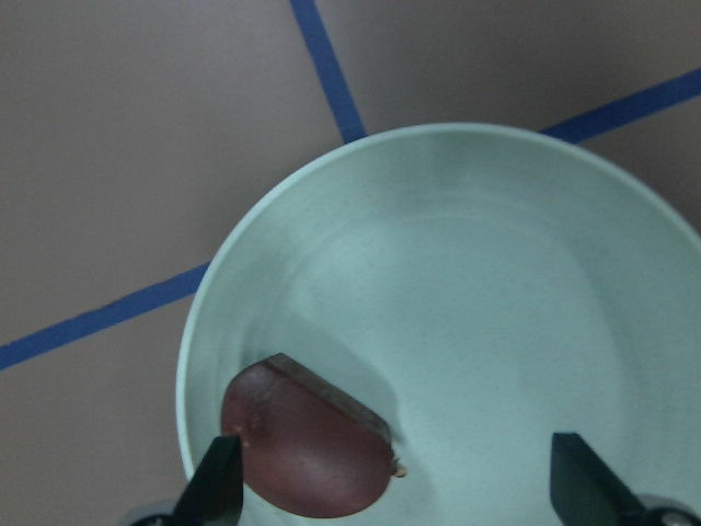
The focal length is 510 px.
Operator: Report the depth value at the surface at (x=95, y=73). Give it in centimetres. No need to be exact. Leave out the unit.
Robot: 23
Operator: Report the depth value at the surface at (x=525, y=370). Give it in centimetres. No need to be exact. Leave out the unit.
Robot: 21
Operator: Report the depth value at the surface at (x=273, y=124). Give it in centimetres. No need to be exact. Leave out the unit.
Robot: 22
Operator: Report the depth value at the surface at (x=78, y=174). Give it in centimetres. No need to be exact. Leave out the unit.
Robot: 23
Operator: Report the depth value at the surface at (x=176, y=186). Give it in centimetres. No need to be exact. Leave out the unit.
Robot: 23
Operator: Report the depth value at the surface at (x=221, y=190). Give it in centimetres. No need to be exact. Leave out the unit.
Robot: 23
